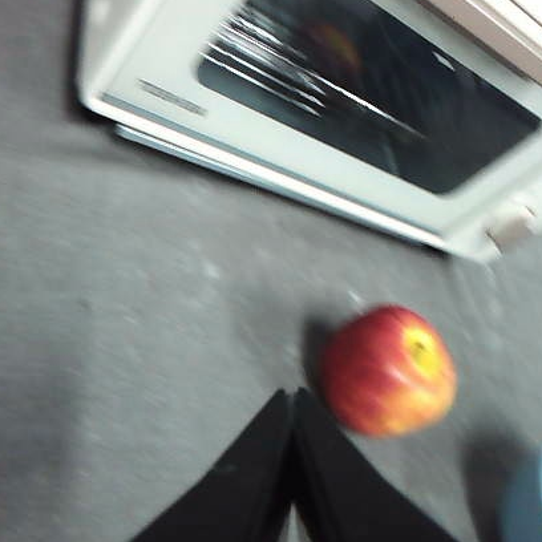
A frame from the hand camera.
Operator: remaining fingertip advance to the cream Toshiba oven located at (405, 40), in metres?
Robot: Around 0.244 metres.
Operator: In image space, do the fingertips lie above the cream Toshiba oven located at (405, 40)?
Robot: No.
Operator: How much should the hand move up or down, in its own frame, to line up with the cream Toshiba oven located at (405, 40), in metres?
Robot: Up by 0.068 metres.
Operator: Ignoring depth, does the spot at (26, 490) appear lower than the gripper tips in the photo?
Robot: Yes.
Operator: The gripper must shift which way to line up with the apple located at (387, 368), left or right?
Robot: Right.
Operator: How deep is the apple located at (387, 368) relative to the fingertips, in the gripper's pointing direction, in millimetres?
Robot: Around 182 millimetres.
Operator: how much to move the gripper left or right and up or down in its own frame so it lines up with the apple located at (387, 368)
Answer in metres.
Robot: Right by 0.050 metres, then down by 0.100 metres.
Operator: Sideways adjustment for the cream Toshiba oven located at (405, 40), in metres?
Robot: Right by 0.060 metres.
